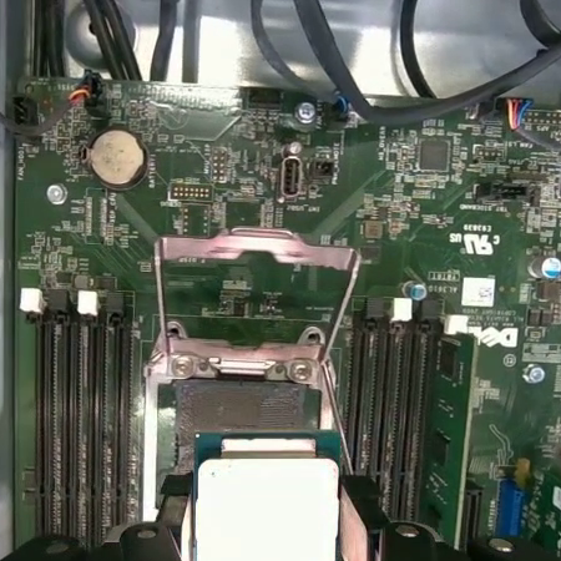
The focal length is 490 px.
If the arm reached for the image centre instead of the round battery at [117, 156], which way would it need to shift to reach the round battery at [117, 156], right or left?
left
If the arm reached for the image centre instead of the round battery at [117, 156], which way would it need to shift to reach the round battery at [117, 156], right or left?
left
